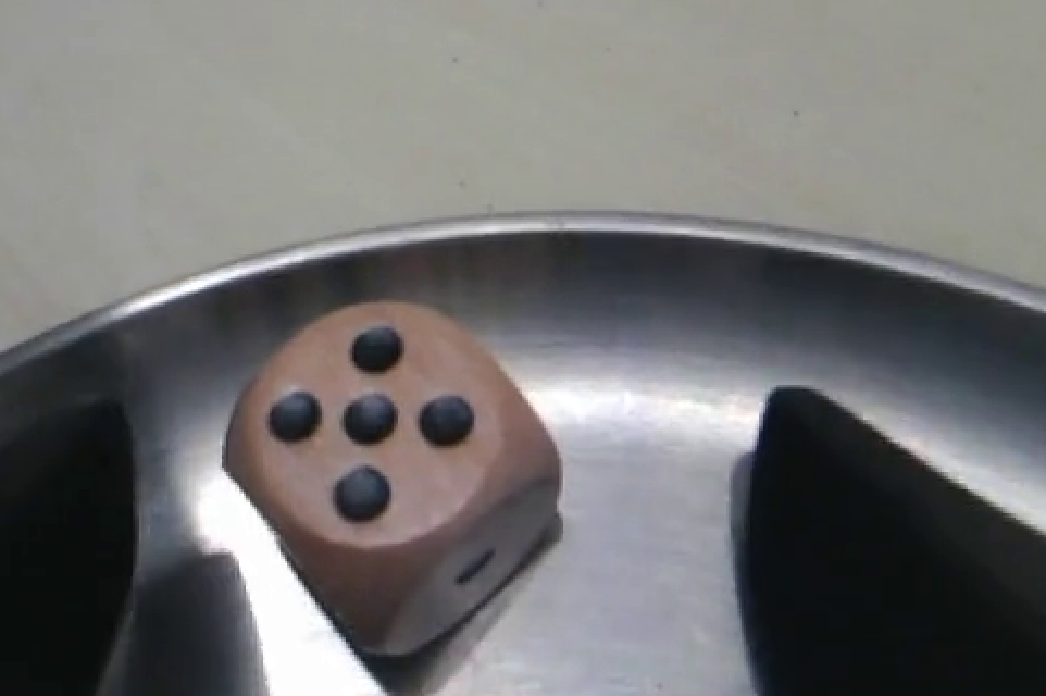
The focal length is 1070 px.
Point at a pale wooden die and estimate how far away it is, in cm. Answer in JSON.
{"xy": [407, 514], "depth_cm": 10.5}
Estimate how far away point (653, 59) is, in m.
0.188
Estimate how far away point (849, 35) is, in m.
0.187
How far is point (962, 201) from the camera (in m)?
0.163
